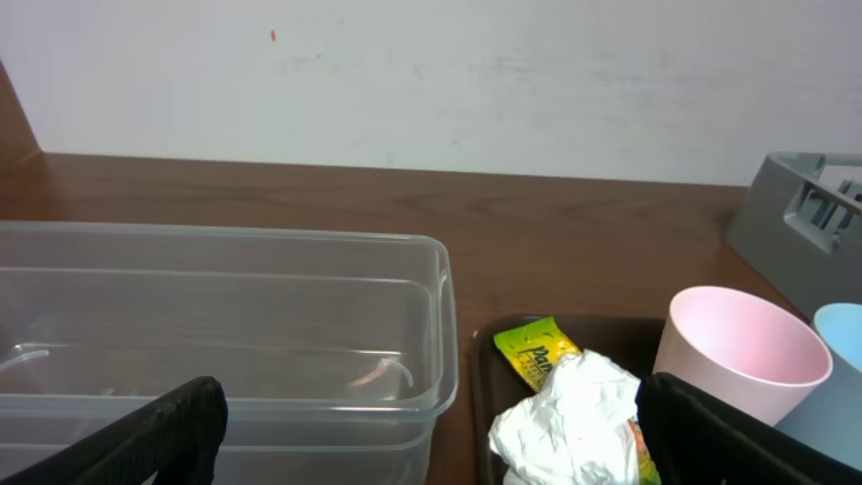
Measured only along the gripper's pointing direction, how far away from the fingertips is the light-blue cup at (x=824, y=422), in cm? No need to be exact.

~10 cm

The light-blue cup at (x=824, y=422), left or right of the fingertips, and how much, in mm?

right: 212 mm

